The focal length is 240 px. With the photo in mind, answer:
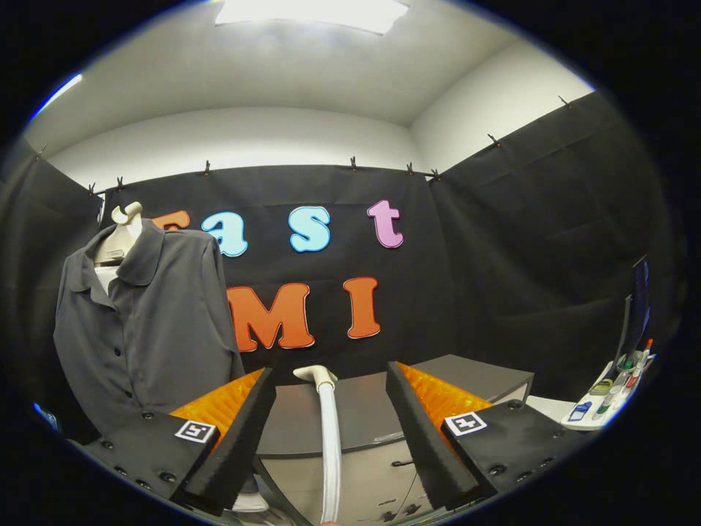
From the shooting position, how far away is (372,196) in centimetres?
125.8

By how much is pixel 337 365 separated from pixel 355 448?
763 millimetres

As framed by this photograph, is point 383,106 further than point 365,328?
Yes

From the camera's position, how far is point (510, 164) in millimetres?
929

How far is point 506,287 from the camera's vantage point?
1.004m

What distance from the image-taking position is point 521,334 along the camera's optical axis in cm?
88.9

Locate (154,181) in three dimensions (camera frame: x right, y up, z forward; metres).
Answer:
(-1.102, 0.562, 0.951)

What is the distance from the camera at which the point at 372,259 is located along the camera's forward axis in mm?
1142

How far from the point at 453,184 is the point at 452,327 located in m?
0.961

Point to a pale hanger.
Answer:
(121, 226)

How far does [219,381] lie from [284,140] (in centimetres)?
208.4

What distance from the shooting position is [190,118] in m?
1.502

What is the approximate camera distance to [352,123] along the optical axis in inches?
81.99

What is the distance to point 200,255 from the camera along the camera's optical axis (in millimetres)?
350

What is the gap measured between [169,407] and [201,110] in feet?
8.913

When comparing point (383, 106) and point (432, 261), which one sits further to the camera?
point (383, 106)

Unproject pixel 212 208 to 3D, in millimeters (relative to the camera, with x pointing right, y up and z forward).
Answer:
(-656, 310, 987)

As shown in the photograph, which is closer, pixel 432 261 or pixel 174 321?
pixel 174 321
